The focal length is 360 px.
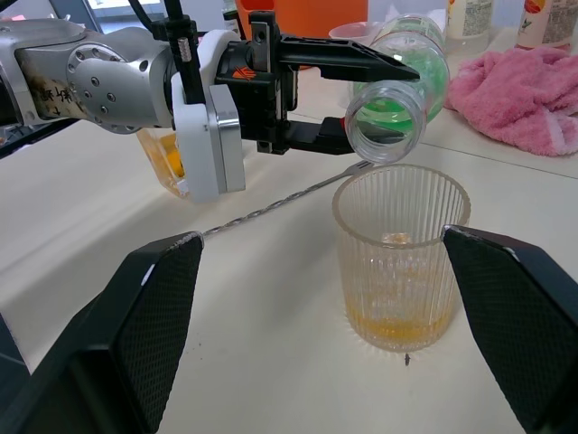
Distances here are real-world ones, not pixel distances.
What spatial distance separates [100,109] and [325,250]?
7.28 inches

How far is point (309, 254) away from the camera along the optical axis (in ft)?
0.94

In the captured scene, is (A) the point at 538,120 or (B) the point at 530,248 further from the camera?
(A) the point at 538,120

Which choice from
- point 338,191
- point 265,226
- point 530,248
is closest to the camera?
point 530,248

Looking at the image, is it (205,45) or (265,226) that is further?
(265,226)

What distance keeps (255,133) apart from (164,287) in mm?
161

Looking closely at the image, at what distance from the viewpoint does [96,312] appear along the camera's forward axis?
0.198 feet

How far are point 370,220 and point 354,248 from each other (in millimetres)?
46

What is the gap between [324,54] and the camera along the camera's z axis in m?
0.20

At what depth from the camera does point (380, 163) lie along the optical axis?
0.729 feet

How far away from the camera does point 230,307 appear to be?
0.26 meters

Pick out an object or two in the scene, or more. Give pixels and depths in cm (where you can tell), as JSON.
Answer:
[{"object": "glass", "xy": [399, 262]}, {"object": "tipped juice bottle", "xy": [399, 85], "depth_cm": 19.3}]

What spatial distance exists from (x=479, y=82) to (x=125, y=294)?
1.443 ft

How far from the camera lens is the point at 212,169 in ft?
0.56

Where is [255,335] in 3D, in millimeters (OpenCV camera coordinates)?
(-21, 81, 239)

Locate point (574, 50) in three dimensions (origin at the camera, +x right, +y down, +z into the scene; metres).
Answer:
(0.377, -0.214, 0.458)

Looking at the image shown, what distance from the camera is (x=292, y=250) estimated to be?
0.958ft

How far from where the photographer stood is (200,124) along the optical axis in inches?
6.28
